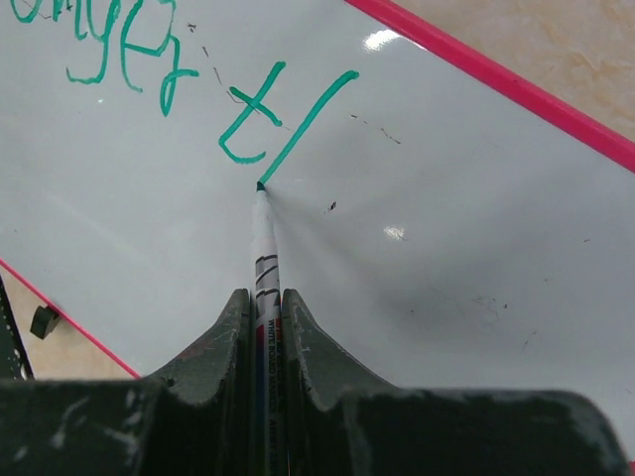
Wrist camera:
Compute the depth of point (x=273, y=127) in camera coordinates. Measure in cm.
16.6 centimetres.
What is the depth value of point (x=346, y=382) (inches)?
2.9 inches.
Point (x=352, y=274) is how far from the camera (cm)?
18.4 centimetres.
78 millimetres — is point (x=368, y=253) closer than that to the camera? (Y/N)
N.
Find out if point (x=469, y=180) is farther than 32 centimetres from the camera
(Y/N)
N.
